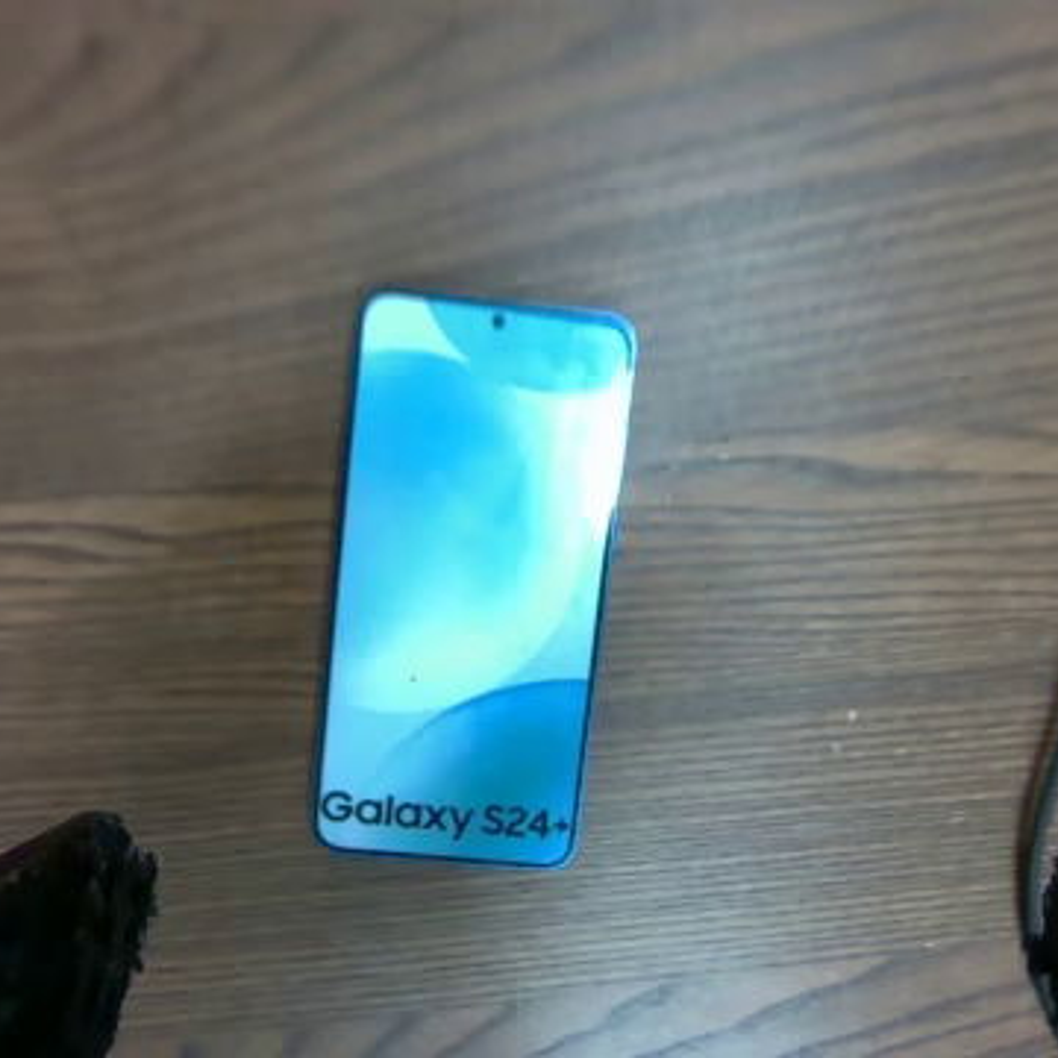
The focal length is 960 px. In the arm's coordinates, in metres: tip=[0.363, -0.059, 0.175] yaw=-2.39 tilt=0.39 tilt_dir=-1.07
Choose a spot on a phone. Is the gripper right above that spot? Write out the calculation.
Phone: at (489, 386)
Going straight down, the gripper lands at: (547, 602)
Gap right in the picture ≈ -0.015 m
Gap up in the picture ≈ 0.058 m
Picture right, in the arm's axes = (cos(yaw), sin(yaw)) = (cos(-2.39), sin(-2.39)) = (-0.731, -0.683)
Picture up, in the arm's axes = (-sin(yaw), cos(yaw)) = (0.683, -0.731)
Move = gap right × picture right + gap up × picture up = -0.015 × (-0.731, -0.683) + 0.058 × (0.683, -0.731) = (0.051, -0.032) m
Target = tip + move = (0.363, -0.059) + (0.051, -0.032) = (0.414, -0.091) m
Length of the move = √(0.051² + (-0.032)²) = 0.060 m
Lined up (within 0.02 m)? 0.060 ≥ 0.02, so no
